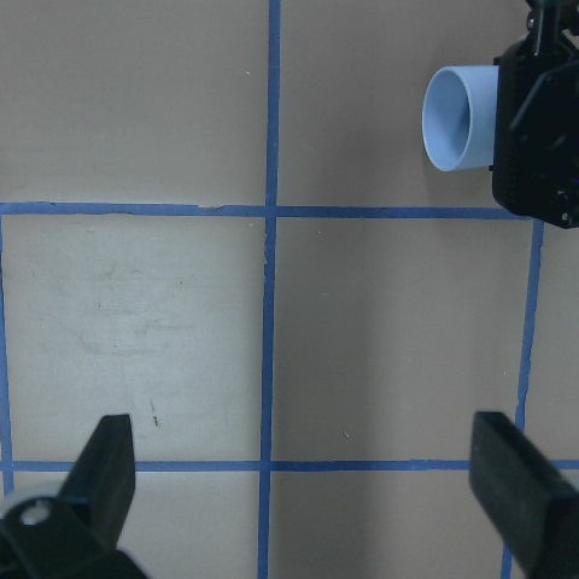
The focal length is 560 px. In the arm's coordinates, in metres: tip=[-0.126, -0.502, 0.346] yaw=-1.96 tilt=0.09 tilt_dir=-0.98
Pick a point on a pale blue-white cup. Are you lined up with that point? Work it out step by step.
Pale blue-white cup: at (461, 95)
Where the gripper would land: (263, 280)
Error right in the picture ≈ 0.148 m
Error up in the picture ≈ 0.144 m
Picture right, in the arm's axes = (cos(yaw), sin(yaw)) = (cos(-1.96), sin(-1.96)) = (-0.379, -0.925)
Picture up, in the arm's axes = (-sin(yaw), cos(yaw)) = (0.925, -0.379)
Move = error right * picture right + error up * picture up = 0.148 * (-0.379, -0.925) + 0.144 * (0.925, -0.379) = (0.077, -0.191) m
Goal = tip + move = (-0.126, -0.502) + (0.077, -0.191) = (-0.049, -0.693) m
Length of the move = sqrt(0.077^2 + (-0.191)^2) = 0.206 m
Lined up (within 0.02 m)? 0.206 >= 0.02, so no
